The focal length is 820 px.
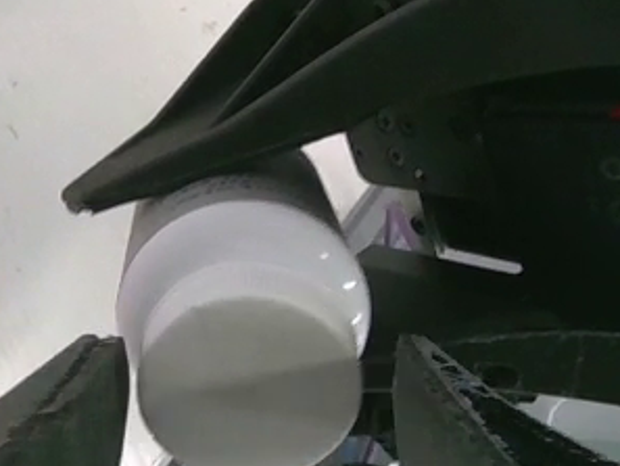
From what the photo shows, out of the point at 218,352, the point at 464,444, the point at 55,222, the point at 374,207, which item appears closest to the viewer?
the point at 464,444

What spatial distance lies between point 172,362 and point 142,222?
0.045 metres

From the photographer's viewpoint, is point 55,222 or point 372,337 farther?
point 55,222

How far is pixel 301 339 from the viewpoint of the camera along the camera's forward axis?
0.451 feet

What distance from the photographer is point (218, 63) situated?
197 mm

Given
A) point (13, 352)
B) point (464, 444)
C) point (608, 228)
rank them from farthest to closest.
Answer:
point (13, 352), point (608, 228), point (464, 444)

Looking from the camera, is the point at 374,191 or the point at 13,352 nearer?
the point at 13,352

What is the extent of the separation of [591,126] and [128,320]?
0.098 m

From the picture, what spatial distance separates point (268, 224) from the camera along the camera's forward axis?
152 millimetres

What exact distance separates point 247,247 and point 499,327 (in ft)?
0.214

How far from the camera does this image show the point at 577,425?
0.404 m

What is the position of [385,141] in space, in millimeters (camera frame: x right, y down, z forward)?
(19, -24, 213)

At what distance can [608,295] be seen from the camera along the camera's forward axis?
0.593 ft

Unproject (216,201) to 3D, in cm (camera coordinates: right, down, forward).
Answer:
(-1.8, -0.6, 15.7)

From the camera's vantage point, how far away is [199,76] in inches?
7.68

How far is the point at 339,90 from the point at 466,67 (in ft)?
0.080

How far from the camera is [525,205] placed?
0.187m

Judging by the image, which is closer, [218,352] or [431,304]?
[218,352]

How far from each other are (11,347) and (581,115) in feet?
0.780

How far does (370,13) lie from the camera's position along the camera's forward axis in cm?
18.2

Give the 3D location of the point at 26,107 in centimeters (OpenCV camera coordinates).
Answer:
(-12.0, -5.3, 33.9)

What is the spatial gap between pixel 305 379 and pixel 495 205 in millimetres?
77

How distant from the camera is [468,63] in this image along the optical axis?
0.152 meters
